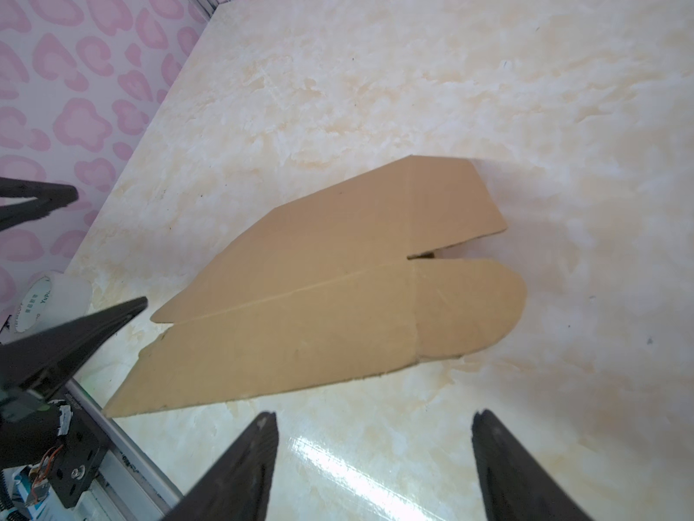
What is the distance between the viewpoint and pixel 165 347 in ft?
0.576

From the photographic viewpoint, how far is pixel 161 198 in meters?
0.502

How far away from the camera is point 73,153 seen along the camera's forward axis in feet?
2.005

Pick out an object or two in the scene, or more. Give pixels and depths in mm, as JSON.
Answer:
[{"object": "glossy table", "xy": [341, 465], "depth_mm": 239}]

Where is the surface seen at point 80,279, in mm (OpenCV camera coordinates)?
(-422, 29, 506)

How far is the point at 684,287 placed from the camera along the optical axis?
6.83 inches

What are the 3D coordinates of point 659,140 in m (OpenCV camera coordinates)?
(0.244, -0.088, 0.206)

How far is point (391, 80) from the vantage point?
0.359m

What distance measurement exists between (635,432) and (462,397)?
0.339 feet

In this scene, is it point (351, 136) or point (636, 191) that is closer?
point (636, 191)

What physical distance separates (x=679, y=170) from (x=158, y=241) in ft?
1.950

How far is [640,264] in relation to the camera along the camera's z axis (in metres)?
0.188

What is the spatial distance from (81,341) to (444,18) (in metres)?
0.461

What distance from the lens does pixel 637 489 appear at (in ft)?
0.512

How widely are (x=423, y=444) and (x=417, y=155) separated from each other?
0.825 ft

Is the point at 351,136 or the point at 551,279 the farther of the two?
the point at 351,136

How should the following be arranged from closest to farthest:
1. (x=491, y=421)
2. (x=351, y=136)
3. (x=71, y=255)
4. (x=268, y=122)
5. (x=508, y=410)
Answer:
(x=491, y=421), (x=508, y=410), (x=351, y=136), (x=268, y=122), (x=71, y=255)

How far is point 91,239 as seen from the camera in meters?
0.559
